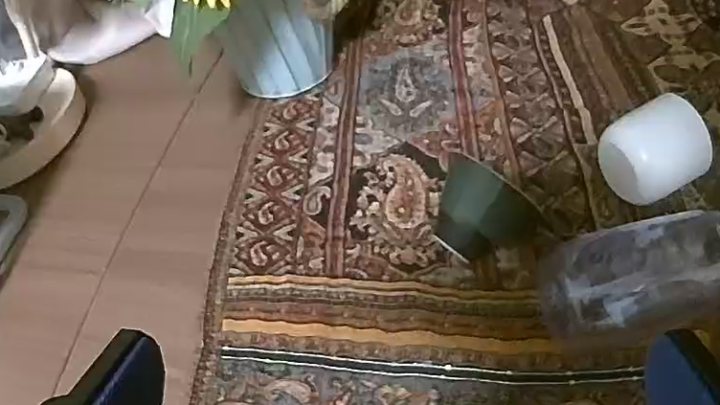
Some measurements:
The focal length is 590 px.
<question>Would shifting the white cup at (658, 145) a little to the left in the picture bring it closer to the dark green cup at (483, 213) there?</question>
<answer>Yes</answer>
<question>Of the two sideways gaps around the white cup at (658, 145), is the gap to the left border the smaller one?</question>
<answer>No</answer>
